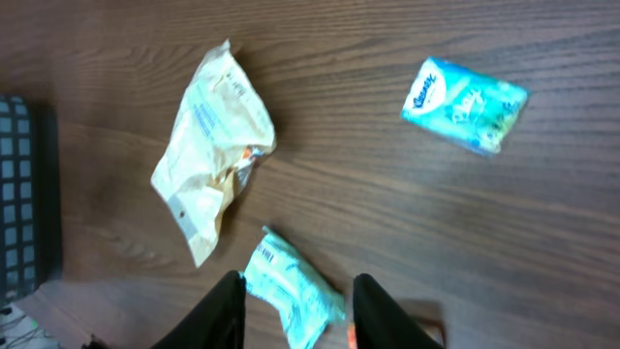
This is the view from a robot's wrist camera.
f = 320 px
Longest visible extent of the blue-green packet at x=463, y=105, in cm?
7.3
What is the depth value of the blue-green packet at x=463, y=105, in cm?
22.3
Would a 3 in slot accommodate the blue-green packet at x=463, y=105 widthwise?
yes
